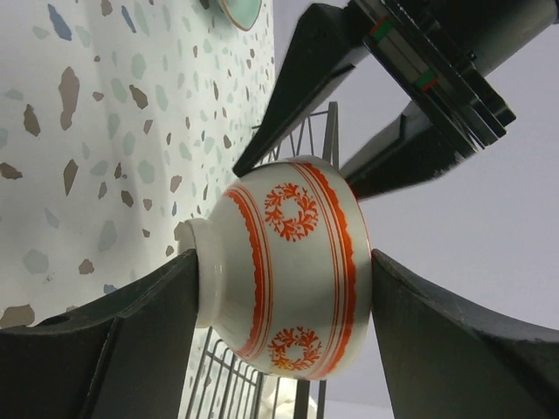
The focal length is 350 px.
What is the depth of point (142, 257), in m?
0.238
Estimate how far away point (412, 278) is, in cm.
10.5
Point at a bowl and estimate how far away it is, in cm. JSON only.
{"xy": [282, 242], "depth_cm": 12.6}
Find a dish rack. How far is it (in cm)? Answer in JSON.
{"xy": [218, 375], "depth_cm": 36.5}
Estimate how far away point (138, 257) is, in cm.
23.3
